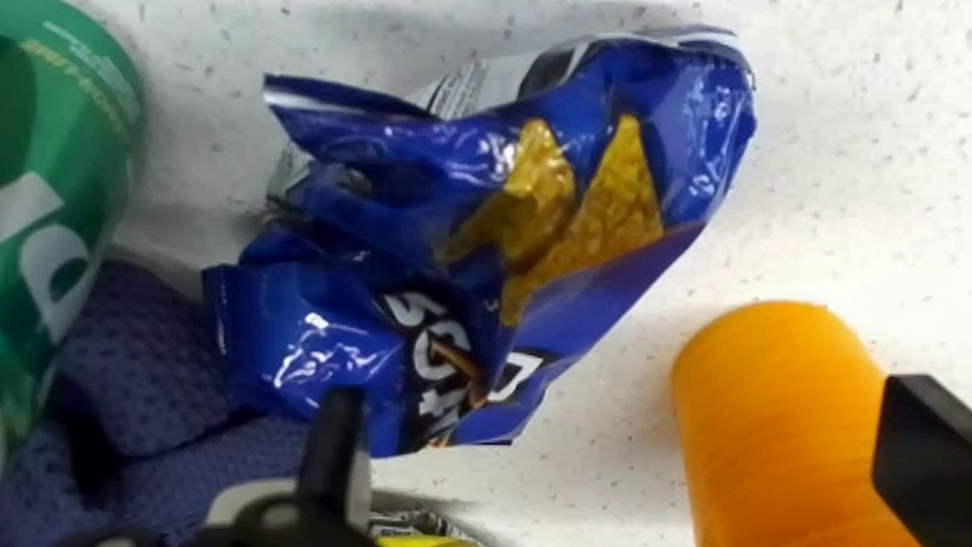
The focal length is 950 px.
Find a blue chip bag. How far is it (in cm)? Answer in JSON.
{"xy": [491, 206], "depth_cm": 18.9}
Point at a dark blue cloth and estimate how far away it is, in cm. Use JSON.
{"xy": [145, 442], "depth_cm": 23.8}
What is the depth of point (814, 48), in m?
0.232
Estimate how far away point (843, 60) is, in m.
0.235
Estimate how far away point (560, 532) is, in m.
0.363
